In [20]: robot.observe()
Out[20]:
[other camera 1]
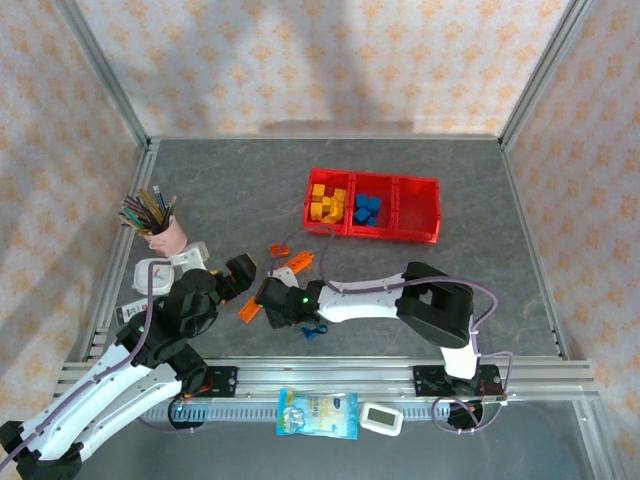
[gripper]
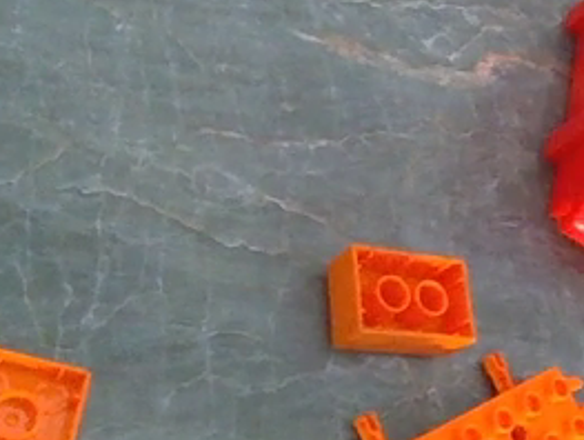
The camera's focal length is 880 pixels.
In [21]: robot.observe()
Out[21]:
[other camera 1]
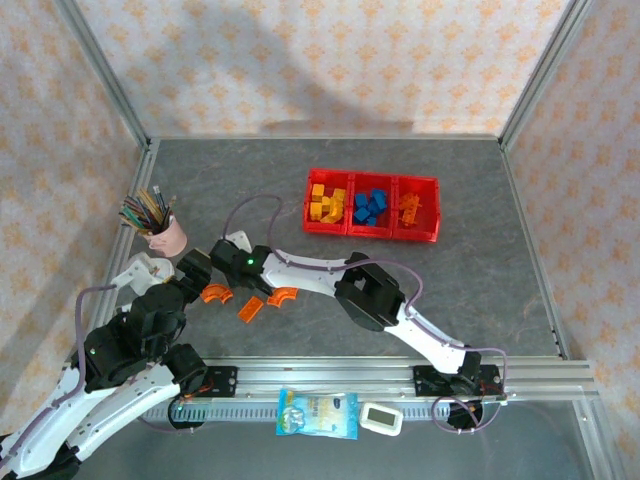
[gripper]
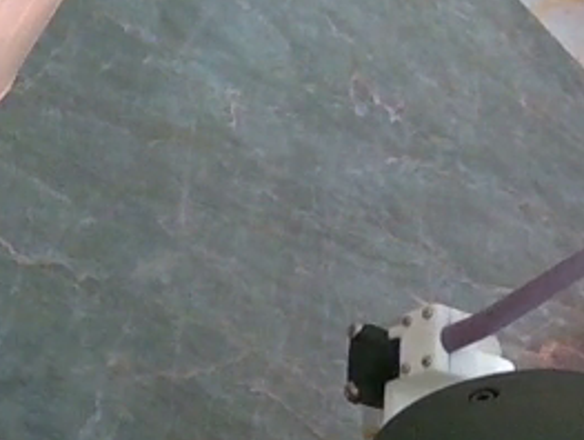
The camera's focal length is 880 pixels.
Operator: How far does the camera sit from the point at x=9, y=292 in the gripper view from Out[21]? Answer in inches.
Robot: 13.2
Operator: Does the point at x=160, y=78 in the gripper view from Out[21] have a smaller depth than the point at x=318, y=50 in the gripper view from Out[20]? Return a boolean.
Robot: false
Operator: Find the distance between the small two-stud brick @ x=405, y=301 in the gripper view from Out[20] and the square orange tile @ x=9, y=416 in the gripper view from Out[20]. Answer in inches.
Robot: 5.0
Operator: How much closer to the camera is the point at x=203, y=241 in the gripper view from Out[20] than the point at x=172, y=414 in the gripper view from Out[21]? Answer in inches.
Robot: 1.9
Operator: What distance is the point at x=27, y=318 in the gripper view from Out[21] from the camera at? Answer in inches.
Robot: 13.2
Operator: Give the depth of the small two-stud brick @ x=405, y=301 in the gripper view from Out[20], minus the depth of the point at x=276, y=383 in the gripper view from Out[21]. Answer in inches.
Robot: -3.2
